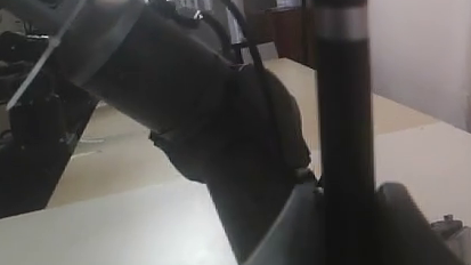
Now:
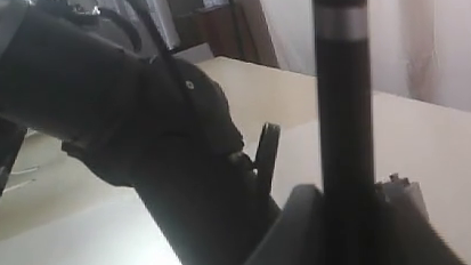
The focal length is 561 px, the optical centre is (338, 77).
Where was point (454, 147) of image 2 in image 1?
out of view
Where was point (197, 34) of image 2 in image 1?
[266, 32]
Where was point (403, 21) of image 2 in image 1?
out of view
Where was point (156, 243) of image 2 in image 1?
[204, 234]
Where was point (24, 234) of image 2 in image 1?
[85, 202]
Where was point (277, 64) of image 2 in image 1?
hidden
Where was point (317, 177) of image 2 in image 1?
hidden
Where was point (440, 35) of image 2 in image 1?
out of view
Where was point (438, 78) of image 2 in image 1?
out of view
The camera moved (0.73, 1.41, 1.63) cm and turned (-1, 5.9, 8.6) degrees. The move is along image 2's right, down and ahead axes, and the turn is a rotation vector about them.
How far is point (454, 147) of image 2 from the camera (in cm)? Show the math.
In image 1: out of view, so can't triangulate
Depth ≈ 71.1 cm
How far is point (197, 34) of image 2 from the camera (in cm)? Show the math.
In image 1: (266, 32)
Lens distortion: small
Without the rotation = (266, 32) rotated by (1, -5.9, -8.6) degrees = (200, 37)
Shift in x = 200 - 197 = 3 px, too small to triangulate
Depth ≈ 322.1 cm
